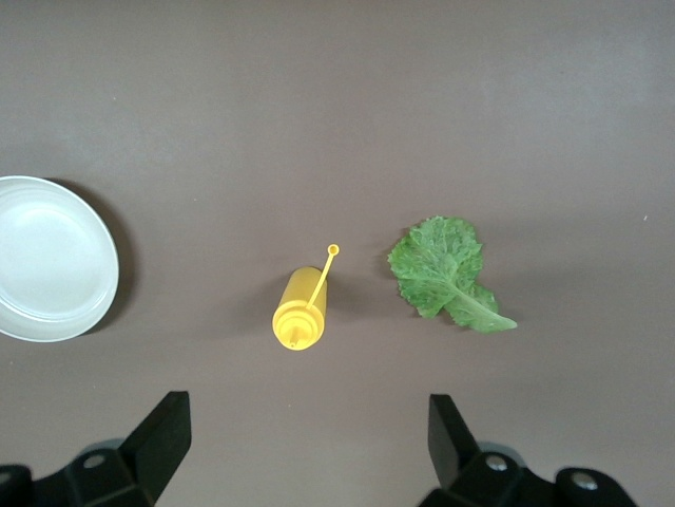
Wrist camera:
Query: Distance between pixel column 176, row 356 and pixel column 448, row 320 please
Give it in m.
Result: ~0.36 m
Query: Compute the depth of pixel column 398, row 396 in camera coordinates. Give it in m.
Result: Looks like 0.55 m.
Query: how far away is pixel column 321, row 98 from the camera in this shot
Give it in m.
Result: Maybe 0.47 m.
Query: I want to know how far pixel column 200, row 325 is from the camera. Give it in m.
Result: Depth: 0.52 m.
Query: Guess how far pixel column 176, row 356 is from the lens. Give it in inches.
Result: About 21 in from the camera.
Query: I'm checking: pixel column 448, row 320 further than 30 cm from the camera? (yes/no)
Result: yes
